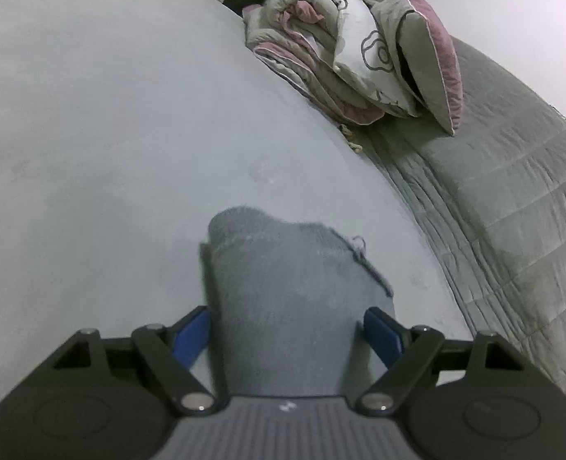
the pale bed sheet at (105, 114) range from camera	18.0 centimetres.
the folded quilt at (356, 44) range from camera	68.8 centimetres.
the grey quilted cover at (516, 217) range from camera	61.8 centimetres.
